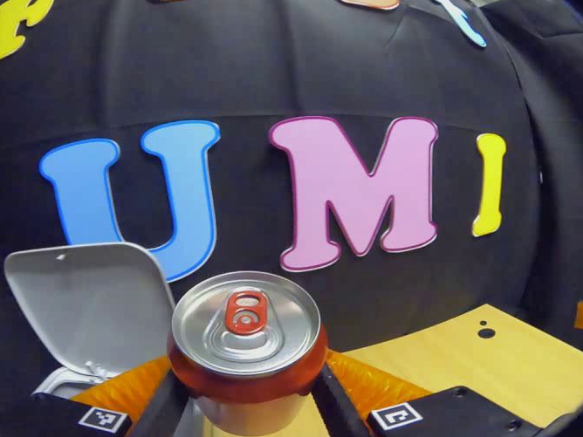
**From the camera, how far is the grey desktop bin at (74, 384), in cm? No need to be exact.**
The depth is 21 centimeters.

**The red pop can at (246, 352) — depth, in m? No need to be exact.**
Approximately 0.09 meters.

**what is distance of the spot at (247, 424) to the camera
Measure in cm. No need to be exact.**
10 centimeters.

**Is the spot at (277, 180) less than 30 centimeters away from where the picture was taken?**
no

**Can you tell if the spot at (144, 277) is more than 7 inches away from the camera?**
yes

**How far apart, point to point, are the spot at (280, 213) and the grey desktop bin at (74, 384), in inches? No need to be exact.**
About 18 inches apart.

